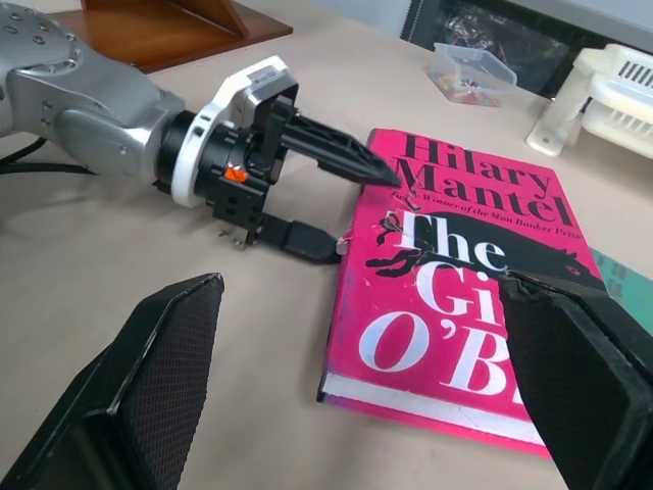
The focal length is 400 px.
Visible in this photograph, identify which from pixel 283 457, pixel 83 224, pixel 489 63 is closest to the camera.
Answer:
pixel 283 457

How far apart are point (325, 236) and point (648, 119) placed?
1.171 ft

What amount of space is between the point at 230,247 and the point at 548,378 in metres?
0.23

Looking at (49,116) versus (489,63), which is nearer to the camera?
(49,116)

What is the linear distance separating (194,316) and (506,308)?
71 mm

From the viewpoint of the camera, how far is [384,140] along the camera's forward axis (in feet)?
1.06

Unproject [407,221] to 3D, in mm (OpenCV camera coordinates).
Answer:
(56, -15, 256)

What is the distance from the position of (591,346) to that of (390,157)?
0.26 metres

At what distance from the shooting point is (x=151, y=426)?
0.06 m

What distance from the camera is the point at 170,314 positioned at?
2.87 inches

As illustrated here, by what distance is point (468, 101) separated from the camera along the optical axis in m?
0.56

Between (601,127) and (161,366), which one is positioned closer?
(161,366)

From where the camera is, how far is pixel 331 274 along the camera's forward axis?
0.915 ft

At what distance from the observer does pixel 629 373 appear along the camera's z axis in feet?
0.19

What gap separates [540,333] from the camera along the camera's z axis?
78 millimetres

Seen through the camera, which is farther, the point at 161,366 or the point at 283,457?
the point at 283,457

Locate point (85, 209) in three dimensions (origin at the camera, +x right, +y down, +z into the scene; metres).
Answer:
(-0.159, -0.024, 0.272)

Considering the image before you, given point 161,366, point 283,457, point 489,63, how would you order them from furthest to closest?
point 489,63 > point 283,457 > point 161,366

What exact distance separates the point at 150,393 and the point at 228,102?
20.4cm

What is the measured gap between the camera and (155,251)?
0.26 m

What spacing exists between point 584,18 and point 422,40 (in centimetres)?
31.7

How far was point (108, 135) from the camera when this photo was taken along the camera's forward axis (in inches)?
8.28

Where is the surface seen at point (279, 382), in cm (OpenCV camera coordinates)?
(-2.1, 7.4, 21.6)
